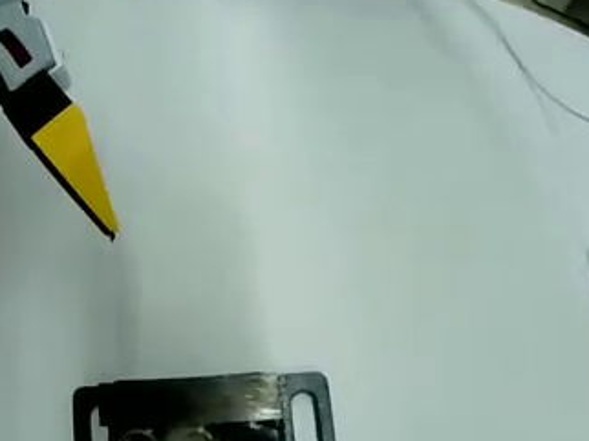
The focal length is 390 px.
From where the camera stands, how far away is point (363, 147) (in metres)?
0.28

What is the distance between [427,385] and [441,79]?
0.28 metres

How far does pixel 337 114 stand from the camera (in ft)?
0.96

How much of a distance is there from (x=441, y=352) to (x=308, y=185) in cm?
13.4

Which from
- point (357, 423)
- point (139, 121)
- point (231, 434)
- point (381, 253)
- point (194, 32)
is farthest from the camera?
point (194, 32)

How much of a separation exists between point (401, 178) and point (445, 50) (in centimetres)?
20.8

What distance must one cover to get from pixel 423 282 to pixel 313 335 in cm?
7.8

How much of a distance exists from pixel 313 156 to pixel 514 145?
0.20 m

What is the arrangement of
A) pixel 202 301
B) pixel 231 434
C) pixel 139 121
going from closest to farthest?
pixel 231 434 → pixel 202 301 → pixel 139 121

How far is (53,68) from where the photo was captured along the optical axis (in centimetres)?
11.8

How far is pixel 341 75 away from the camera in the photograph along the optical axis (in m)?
0.32

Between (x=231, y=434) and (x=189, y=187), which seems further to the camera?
(x=189, y=187)

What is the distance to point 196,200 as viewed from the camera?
0.24 meters

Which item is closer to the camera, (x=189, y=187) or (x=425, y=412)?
(x=425, y=412)

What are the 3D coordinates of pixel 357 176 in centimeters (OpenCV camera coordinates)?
(4.3, -3.0, 26.4)

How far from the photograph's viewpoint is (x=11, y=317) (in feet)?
0.60

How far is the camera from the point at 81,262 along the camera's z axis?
0.21 meters

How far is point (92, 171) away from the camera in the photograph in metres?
0.13

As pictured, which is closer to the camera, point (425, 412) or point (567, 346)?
point (425, 412)

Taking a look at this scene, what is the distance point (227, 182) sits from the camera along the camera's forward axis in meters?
0.25

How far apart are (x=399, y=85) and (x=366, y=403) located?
0.26 metres

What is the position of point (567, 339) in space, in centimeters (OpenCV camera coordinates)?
(20.5, 7.8, 22.4)

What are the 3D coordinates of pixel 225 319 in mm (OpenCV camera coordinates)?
(-37, 53, 203)
